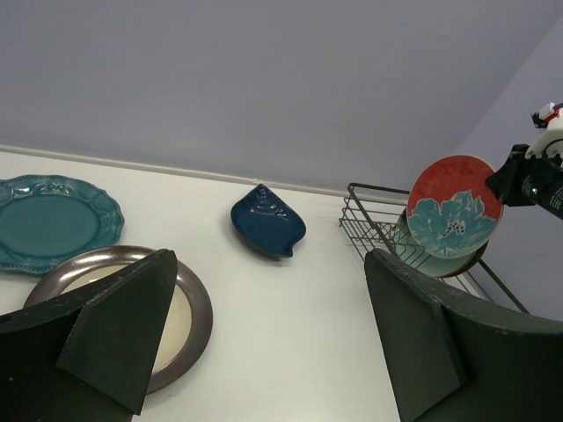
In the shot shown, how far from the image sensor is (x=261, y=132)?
0.78 meters

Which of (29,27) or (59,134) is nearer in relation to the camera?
(29,27)

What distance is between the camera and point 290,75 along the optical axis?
70.6 cm

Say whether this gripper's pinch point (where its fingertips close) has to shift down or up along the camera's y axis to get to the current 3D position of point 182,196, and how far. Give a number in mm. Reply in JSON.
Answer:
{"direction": "up", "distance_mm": 56}

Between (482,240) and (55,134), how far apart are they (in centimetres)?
80.9

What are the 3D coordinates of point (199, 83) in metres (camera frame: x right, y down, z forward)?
(-0.164, -0.257, 0.665)

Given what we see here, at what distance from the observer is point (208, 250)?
1.997 ft

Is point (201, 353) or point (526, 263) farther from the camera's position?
point (526, 263)

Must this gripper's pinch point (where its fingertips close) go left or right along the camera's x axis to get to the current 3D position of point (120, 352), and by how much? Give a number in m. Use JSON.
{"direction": "left", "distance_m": 0.042}

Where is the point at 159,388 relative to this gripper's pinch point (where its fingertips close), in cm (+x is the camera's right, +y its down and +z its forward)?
(-13.7, 18.2, 24.3)

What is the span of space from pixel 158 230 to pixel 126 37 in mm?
332

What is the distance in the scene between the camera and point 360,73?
749 mm

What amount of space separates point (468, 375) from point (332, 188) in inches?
35.82

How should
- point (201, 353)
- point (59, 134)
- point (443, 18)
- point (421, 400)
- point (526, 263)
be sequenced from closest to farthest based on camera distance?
point (421, 400)
point (201, 353)
point (59, 134)
point (443, 18)
point (526, 263)

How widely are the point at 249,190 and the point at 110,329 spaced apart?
0.71 metres

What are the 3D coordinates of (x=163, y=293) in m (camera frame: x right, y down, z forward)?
(-0.047, 0.030, 0.135)

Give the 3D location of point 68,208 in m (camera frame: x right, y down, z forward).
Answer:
(-0.350, -0.012, 0.553)

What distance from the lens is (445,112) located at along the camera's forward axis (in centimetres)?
89.7

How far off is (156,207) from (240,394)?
36.6 centimetres

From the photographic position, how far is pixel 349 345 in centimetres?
56.7

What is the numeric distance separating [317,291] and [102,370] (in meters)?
0.56

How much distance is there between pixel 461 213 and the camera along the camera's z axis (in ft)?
2.02

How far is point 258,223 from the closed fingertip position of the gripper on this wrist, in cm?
55.0

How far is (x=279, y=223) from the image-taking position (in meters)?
0.72

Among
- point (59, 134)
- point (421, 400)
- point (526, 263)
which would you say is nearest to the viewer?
point (421, 400)

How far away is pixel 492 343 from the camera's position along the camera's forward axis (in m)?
0.06

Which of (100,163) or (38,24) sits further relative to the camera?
(100,163)
